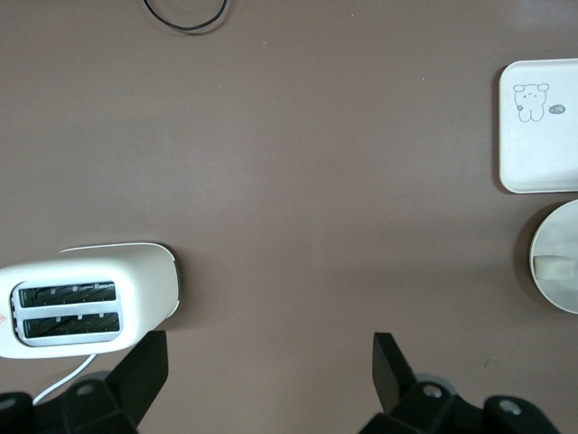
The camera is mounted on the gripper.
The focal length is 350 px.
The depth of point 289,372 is 61.8 cm.
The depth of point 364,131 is 59.5 cm.
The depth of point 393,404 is 11.8 cm.
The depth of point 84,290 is 50.5 cm.
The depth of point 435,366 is 61.6 cm.
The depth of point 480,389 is 61.8 cm.
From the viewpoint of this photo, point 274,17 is 58.6 cm away.
